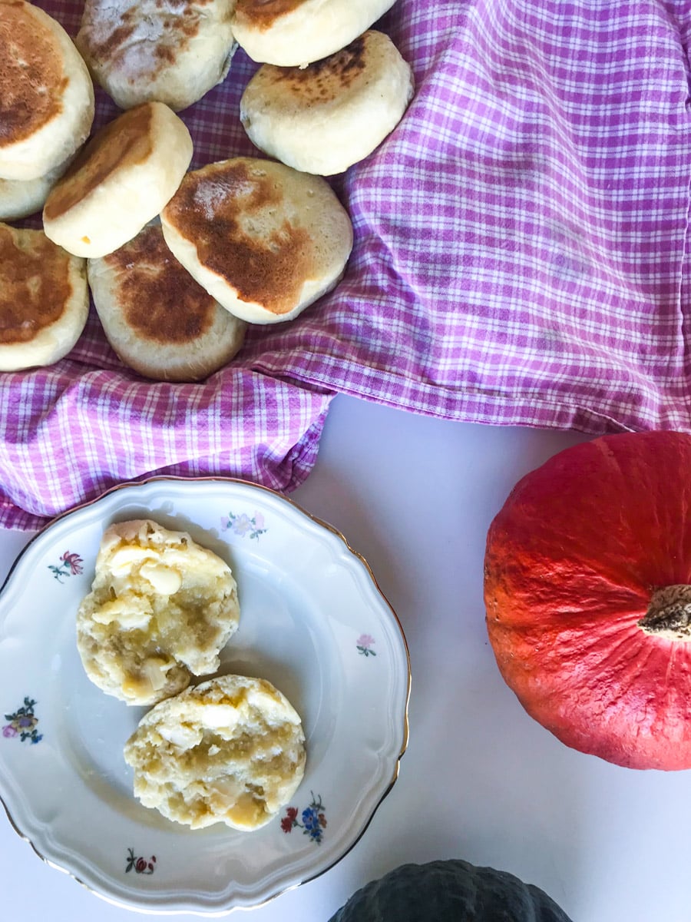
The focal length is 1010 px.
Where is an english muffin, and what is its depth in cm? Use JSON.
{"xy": [259, 236], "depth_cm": 44.9}
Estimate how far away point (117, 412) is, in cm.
44.8
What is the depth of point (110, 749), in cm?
48.4
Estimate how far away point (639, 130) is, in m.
0.489
